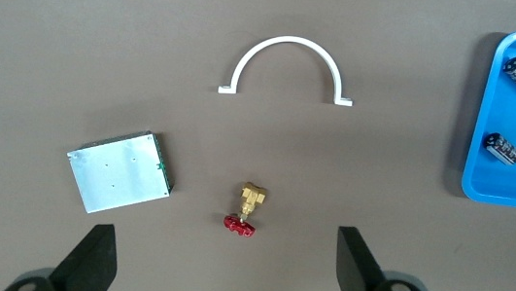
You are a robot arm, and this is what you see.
To aim at the curved white plastic clip, where should the TCP go, across and up or down? Measure in cm. Use a full sentence.
=> Aiming the tool tip at the curved white plastic clip without moving forward requires 3 cm left and 5 cm up.
Tool tip moves 16 cm along its heading. Still short of the curved white plastic clip afterwards?
=> yes
